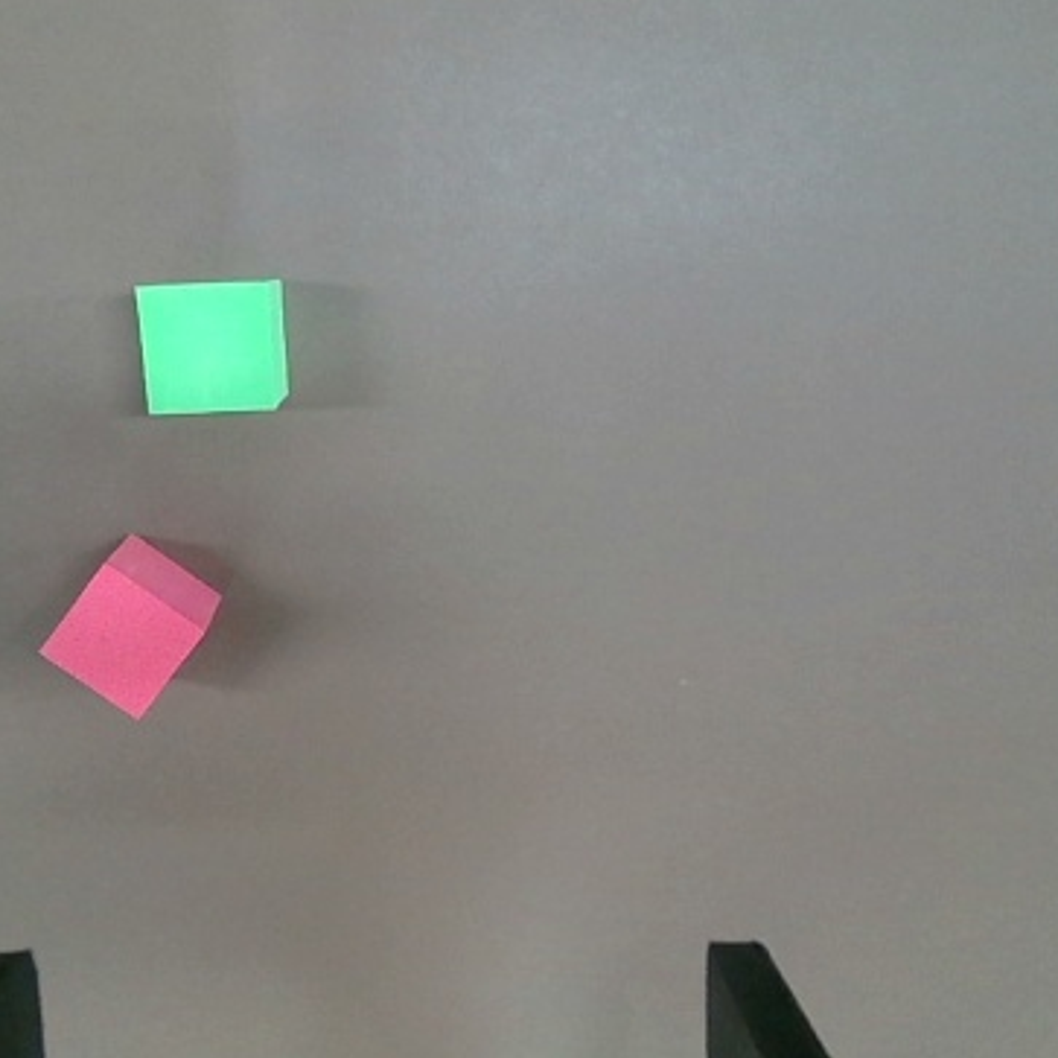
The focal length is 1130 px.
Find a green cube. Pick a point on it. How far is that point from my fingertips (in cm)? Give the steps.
Where the fingertips would meet: pixel (375, 966), depth ≈ 16.4 cm
Green cube: pixel (214, 339), depth ≈ 52.7 cm
Forward = object depth - fingertip depth = 52.7 - 16.4 = 36.3 cm
Right of the fingertips ≈ -9.9 cm
Down from the fingertips ≈ -16.1 cm
Distance = sqrt(forward^2 + right^2 + down^2) = sqrt(36.3^2 + (-9.9)^2 + (-16.1)^2) = 40.9 cm
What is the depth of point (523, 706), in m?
0.643
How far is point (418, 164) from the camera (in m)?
0.566
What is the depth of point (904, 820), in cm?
67.1
